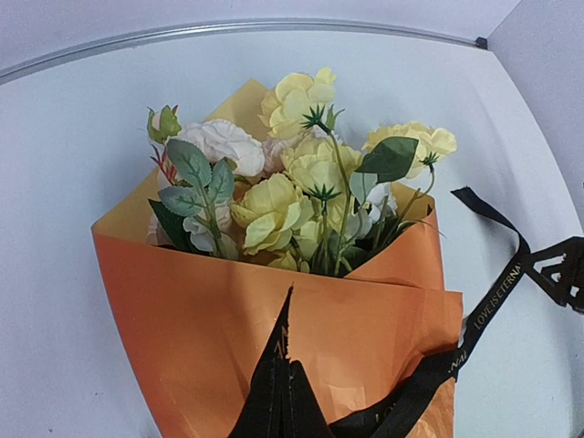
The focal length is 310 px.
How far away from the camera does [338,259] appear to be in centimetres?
20.2

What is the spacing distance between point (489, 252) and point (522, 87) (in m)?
0.402

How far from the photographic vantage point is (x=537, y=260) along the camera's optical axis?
250mm

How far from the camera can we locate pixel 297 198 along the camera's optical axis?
0.210 metres

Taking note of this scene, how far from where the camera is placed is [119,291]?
0.171 meters

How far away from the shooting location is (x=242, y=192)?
0.755 feet

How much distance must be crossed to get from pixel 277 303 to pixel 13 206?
0.843ft

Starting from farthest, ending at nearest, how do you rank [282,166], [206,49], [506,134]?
[506,134] > [206,49] > [282,166]

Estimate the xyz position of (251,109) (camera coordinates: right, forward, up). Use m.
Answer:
(-0.032, 0.292, 0.102)

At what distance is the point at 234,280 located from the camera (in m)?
0.168

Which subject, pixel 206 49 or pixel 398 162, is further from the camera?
pixel 206 49

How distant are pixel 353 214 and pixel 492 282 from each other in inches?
8.28

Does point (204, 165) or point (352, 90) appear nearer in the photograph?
point (204, 165)

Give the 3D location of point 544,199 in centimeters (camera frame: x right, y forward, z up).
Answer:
(39.7, 35.9, 2.1)

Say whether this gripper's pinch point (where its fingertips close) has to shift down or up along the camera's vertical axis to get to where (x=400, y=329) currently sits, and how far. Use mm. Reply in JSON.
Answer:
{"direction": "down", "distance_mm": 32}

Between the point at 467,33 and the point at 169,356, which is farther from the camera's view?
the point at 467,33

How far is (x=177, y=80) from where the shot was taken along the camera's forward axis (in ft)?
0.946

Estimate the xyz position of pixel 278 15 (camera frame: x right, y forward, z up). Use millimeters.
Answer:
(-8, 363, 268)

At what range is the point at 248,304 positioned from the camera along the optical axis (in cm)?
16.6

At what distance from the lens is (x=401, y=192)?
282 mm

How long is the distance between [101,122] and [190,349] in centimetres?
22.6

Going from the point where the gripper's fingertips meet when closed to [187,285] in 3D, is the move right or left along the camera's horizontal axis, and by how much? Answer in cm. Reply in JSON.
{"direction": "left", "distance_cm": 5.5}

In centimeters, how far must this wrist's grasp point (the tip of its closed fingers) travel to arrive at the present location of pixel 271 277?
8.1

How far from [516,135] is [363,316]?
41.9 cm

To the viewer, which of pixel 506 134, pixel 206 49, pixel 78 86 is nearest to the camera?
pixel 78 86

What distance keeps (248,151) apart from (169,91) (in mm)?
146

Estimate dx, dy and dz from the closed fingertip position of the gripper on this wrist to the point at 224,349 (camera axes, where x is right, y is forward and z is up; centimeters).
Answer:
(-3.4, 6.9, -2.5)
